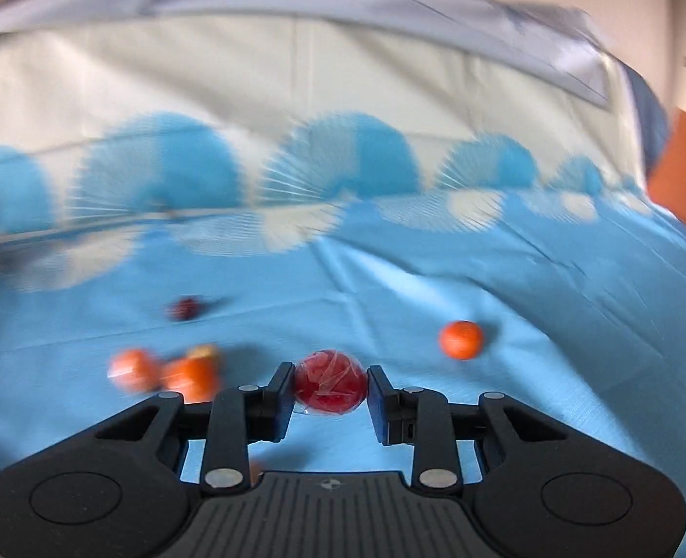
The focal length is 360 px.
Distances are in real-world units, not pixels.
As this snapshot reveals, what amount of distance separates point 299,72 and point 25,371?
535 millimetres

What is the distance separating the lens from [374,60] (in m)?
0.514

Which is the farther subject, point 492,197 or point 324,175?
point 492,197

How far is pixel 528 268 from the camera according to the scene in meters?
0.443

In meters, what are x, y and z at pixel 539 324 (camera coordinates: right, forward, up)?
(0.210, 0.346, -0.047)

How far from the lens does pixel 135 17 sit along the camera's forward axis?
0.370 metres

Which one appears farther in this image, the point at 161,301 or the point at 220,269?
the point at 220,269

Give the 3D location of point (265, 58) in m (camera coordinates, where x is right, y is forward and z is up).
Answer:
(-0.113, 0.467, 0.331)

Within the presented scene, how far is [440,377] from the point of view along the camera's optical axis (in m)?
0.287

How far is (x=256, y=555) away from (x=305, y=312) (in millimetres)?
323

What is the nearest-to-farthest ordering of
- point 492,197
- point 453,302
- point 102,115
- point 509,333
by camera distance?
1. point 509,333
2. point 453,302
3. point 102,115
4. point 492,197

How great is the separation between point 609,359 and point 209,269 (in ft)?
1.534

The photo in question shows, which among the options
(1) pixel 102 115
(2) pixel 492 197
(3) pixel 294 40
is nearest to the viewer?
(1) pixel 102 115

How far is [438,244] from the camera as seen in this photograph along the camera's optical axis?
1.591ft

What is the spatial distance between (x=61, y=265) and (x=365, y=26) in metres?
0.599

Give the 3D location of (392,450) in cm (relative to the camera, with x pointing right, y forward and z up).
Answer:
(3.5, 23.0, -11.7)

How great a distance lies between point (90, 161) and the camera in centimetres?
42.5

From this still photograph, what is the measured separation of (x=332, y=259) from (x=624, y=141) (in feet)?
3.154

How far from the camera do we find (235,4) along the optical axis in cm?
41.0

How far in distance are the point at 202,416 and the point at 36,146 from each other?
1.884ft

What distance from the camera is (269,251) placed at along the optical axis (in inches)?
18.13

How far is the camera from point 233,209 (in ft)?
1.729

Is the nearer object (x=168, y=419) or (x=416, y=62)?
(x=168, y=419)
